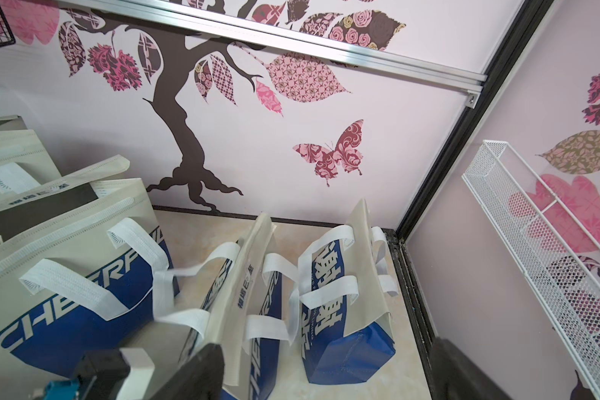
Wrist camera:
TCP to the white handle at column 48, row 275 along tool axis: 16 centimetres
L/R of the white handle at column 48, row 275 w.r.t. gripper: left
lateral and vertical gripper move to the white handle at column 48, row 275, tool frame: 31 centimetres left and 10 centimetres down
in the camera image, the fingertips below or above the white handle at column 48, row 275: below
